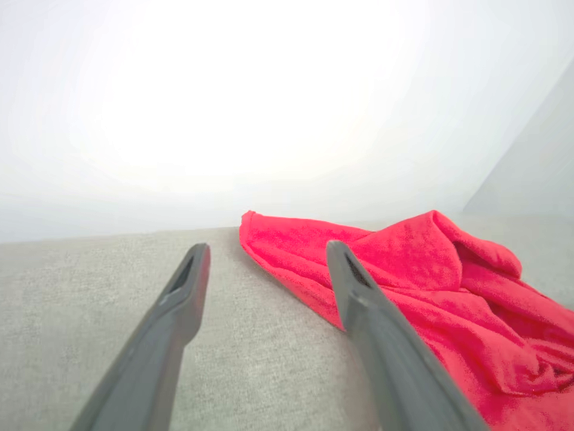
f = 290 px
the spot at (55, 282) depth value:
9.5 inches
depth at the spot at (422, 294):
12.5 inches
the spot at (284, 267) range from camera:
11.9 inches
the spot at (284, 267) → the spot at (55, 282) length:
8.2 inches
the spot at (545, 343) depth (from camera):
11.3 inches
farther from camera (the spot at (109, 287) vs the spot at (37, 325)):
the spot at (109, 287)
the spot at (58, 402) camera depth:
6.9 inches
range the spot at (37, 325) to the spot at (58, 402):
2.6 inches
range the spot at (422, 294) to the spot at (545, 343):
4.5 inches
